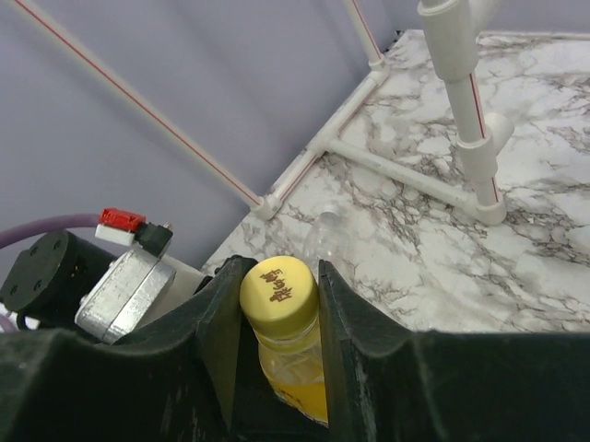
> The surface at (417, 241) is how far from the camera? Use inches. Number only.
21.1
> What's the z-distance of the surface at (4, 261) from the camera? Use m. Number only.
0.584
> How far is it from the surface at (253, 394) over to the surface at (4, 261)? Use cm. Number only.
59.6
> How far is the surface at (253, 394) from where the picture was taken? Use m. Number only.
0.202
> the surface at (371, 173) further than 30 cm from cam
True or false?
true
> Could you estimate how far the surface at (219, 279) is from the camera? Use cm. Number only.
12.2
